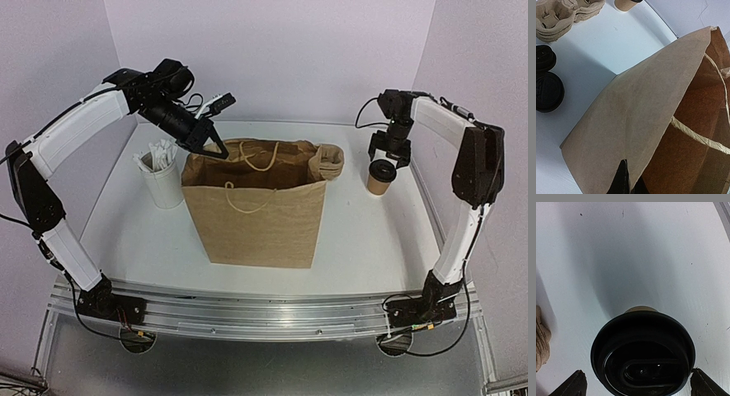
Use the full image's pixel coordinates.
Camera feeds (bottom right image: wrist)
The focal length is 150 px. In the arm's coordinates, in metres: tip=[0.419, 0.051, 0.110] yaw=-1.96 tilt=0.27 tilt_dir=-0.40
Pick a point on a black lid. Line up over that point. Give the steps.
Black lid: pixel (642, 362)
Where the gripper would land: (638, 371)
Offset right in the picture ≈ 0.003 m
Offset up in the picture ≈ 0.010 m
Picture right, in the arm's axes = (cos(yaw), sin(yaw)) = (cos(-1.96), sin(-1.96)) = (-0.379, -0.925)
Picture up, in the arm's axes = (-sin(yaw), cos(yaw)) = (0.925, -0.379)
Move = offset right × picture right + offset up × picture up = 0.003 × (-0.379, -0.925) + 0.010 × (0.925, -0.379) = (0.008, -0.007) m
Target = tip + move = (0.419, 0.051) + (0.008, -0.007) = (0.427, 0.044) m
Length of the move = √(0.008² + (-0.007)²) = 0.011 m
Already lined up (within 0.02 m)? 0.011 < 0.02, so yes
